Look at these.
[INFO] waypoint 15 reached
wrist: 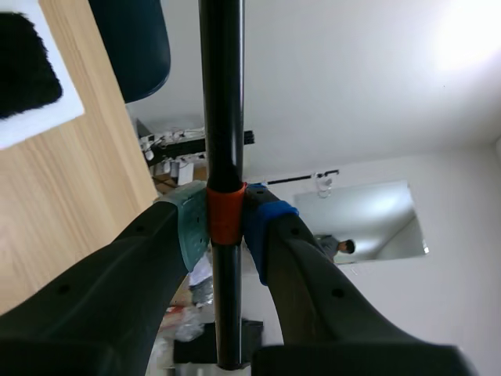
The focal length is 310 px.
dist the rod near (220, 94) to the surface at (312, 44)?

about 1500 mm

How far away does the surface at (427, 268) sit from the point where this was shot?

about 2197 mm

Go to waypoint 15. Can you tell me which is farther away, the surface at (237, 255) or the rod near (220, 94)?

the surface at (237, 255)

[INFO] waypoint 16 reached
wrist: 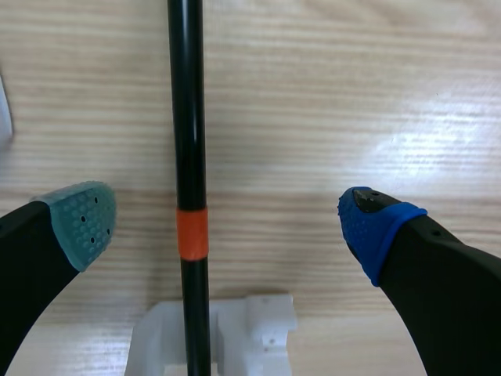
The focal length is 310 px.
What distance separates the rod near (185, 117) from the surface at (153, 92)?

about 28 mm

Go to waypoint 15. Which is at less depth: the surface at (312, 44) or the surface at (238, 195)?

the surface at (238, 195)

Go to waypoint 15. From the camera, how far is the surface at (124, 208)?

about 507 mm

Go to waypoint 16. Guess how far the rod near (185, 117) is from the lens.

about 110 mm

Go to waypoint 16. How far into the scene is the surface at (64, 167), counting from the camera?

about 134 mm

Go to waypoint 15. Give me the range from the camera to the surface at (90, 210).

about 431 mm

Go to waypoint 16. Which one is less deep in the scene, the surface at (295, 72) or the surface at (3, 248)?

the surface at (3, 248)

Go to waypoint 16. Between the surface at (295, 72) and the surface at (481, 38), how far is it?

about 85 mm

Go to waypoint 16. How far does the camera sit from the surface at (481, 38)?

about 135 mm

